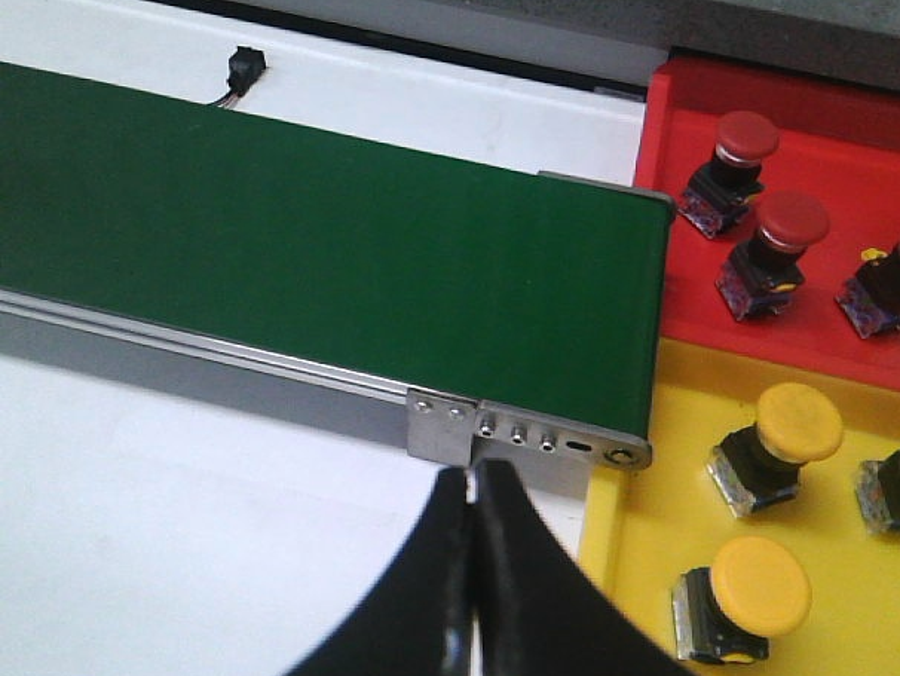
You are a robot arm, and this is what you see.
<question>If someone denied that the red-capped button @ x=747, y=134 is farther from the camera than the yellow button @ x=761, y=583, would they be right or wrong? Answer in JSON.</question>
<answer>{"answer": "wrong"}</answer>
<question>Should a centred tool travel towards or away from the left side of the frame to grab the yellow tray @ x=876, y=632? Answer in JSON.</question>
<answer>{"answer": "away from"}</answer>
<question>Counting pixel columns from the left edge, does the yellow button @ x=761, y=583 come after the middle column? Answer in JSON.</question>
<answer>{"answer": "yes"}</answer>
